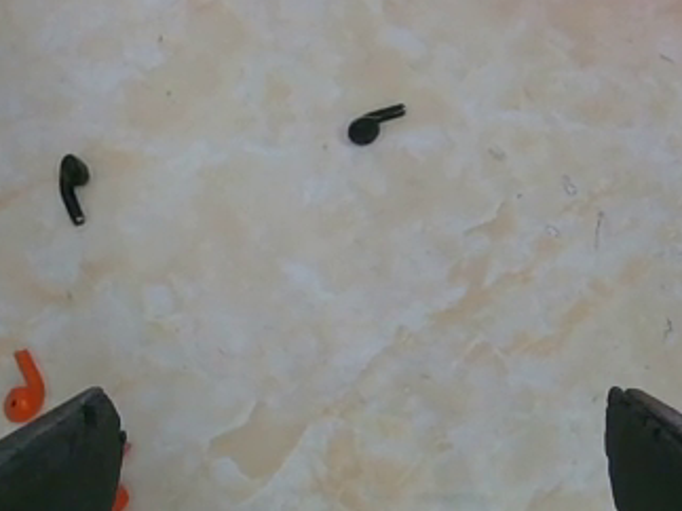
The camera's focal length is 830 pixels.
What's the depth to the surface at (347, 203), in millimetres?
About 391 millimetres.
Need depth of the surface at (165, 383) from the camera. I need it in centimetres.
About 36.0 centimetres.
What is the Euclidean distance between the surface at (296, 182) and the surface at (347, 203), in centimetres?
About 2.6 centimetres.
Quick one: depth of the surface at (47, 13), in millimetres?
About 431 millimetres.
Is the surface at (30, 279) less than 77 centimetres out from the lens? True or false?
True.
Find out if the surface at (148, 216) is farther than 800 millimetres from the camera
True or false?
False.
